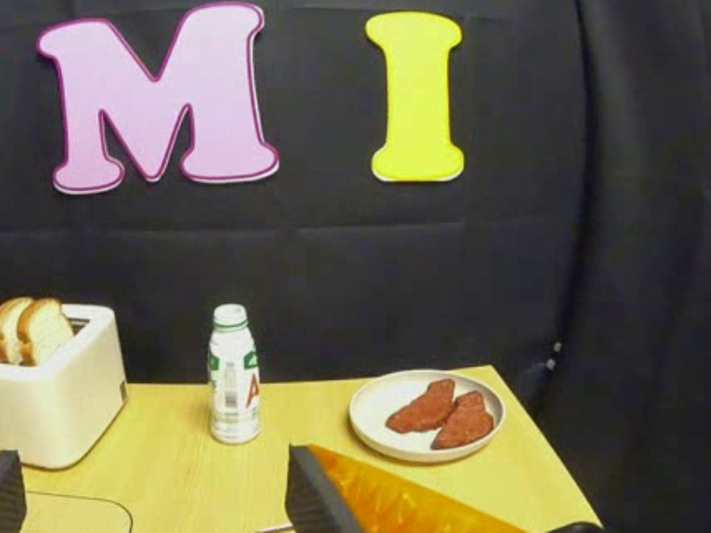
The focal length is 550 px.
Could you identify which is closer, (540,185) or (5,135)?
(5,135)

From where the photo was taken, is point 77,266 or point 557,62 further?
point 557,62

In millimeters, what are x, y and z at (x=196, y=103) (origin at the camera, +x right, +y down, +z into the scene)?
(-237, -290, 773)

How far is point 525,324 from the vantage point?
1.052 m

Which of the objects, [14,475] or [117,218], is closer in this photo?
[14,475]

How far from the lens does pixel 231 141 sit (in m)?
0.805

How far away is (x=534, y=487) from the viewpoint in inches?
22.02

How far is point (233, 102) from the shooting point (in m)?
0.787

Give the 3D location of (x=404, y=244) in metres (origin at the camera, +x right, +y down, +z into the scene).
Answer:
(0.087, -0.040, 0.929)

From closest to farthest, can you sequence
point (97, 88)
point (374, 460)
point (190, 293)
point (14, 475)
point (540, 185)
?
point (14, 475) < point (374, 460) < point (97, 88) < point (190, 293) < point (540, 185)

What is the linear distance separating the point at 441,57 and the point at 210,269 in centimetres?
57.3

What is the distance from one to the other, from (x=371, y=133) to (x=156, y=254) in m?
0.419

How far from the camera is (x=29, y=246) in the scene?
74.8cm

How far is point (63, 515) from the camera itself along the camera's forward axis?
0.382m

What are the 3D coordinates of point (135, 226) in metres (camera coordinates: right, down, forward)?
(-0.348, -0.071, 0.795)

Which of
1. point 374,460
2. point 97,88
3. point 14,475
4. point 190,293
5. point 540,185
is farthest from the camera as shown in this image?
point 540,185

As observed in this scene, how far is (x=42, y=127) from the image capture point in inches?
27.63

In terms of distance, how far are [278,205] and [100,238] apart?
0.972ft

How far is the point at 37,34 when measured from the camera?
0.656 meters

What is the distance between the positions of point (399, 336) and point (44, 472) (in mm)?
645

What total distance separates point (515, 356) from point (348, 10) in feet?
2.620

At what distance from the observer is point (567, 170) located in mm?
986

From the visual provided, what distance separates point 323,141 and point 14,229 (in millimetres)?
537
